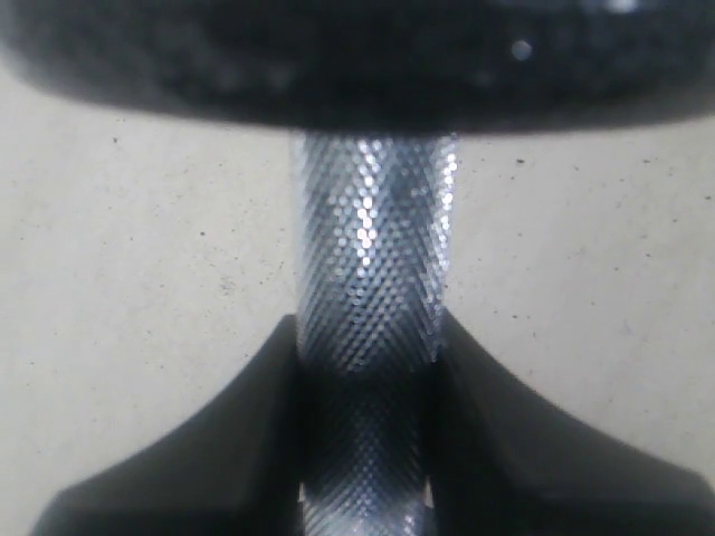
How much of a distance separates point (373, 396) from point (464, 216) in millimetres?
109

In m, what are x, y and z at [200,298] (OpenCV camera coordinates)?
(-0.068, 0.025, 0.241)

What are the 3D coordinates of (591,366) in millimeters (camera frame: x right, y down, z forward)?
(74, 39, 173)

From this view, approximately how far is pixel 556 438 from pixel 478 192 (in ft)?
0.413

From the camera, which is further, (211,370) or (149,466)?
(211,370)

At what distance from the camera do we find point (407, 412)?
0.313 ft

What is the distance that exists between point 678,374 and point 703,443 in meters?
0.020

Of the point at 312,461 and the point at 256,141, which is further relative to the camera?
the point at 256,141

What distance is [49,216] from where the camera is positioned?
0.957ft

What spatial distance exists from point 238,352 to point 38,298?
0.133 m

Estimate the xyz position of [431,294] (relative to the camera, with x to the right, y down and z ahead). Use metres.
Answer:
(0.013, 0.009, 0.094)

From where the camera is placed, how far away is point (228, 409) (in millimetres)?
81

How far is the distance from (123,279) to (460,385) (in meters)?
0.219

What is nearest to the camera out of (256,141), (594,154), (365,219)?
(365,219)

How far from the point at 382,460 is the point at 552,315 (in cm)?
10.1

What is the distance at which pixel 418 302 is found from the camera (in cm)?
9.2

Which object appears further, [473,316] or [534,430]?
[473,316]

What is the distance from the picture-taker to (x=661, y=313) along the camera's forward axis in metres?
0.166

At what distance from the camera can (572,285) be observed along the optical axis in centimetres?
17.6

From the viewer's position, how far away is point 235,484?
2.37 inches

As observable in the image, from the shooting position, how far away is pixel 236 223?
0.771 feet

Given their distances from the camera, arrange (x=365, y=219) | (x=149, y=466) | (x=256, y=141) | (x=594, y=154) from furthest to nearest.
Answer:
(x=256, y=141) → (x=594, y=154) → (x=365, y=219) → (x=149, y=466)

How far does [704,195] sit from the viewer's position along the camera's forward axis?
163 millimetres
